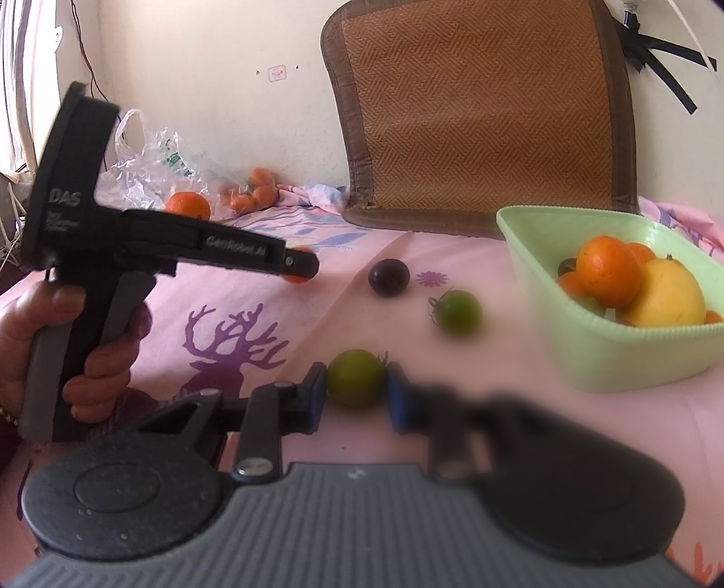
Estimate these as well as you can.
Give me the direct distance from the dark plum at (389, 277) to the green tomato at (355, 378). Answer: 5 inches
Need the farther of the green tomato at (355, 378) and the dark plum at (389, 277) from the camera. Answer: the dark plum
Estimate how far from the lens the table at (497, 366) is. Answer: 7 inches
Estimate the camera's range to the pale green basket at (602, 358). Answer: 4 inches
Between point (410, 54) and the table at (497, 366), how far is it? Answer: 15 inches
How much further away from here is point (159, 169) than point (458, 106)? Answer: 5 inches
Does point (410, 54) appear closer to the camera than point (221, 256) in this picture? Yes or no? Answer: no
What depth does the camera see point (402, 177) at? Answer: 17 inches
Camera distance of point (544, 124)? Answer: 12 inches
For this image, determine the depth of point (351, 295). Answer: 10 inches
